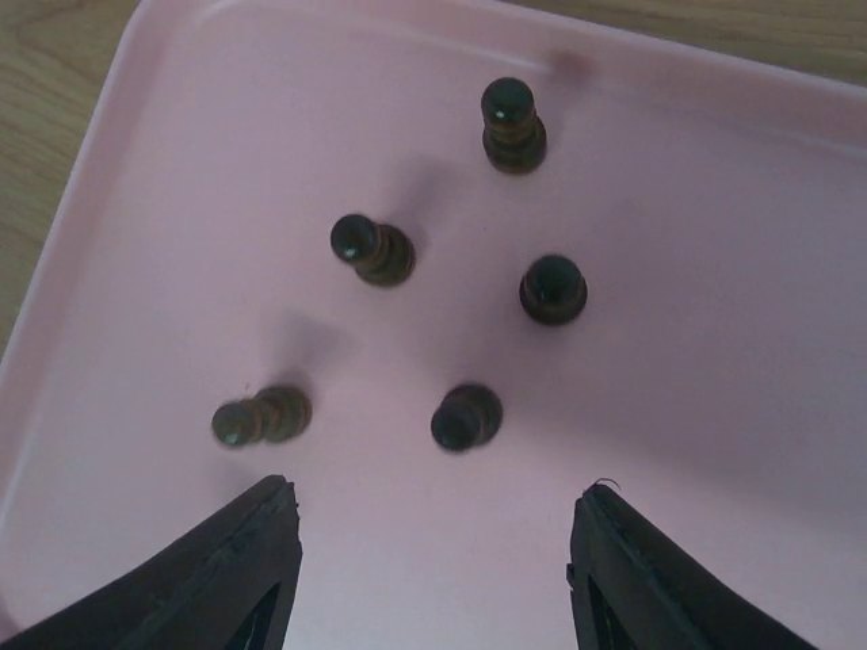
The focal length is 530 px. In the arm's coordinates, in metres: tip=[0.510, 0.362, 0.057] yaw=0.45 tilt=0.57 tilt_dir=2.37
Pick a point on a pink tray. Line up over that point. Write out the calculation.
Pink tray: at (699, 183)
Spot straight below the gripper: (473, 473)
Gap right in the picture ~ 0.054 m
Gap up in the picture ~ 0.070 m
Picture right, in the arm's axes = (cos(yaw), sin(yaw)) = (cos(0.45), sin(0.45)) = (0.900, 0.435)
Picture up, in the arm's axes = (-sin(yaw), cos(yaw)) = (-0.435, 0.900)
Move = gap right * picture right + gap up * picture up = 0.054 * (0.900, 0.435) + 0.070 * (-0.435, 0.900) = (0.018, 0.086) m
Target = tip + move = (0.510, 0.362) + (0.018, 0.086) = (0.528, 0.448) m
Length of the move = sqrt(0.018**2 + 0.086**2) = 0.088 m
Lined up to begin with (within 0.02 m)? 0.088 >= 0.02, so no
